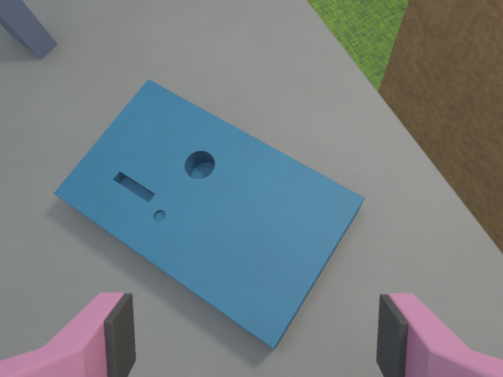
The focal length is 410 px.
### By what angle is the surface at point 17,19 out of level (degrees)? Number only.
90

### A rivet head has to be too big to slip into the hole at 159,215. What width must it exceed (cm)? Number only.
0.9

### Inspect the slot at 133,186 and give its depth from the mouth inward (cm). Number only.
1.1

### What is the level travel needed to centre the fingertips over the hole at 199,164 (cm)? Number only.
12.8

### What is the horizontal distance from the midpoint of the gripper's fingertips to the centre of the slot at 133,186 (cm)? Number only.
14.4

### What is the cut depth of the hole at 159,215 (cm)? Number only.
0.4

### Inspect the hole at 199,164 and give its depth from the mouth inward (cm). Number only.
2.1

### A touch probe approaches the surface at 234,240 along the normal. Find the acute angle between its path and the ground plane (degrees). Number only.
90

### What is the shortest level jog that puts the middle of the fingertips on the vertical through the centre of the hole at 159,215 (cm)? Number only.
11.3

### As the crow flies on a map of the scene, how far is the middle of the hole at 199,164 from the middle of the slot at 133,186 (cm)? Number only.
5.0

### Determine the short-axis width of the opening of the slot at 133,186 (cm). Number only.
0.8

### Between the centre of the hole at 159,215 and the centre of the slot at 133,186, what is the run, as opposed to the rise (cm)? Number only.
3.1

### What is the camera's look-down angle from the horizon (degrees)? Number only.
69

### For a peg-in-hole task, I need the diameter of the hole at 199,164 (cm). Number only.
2.3

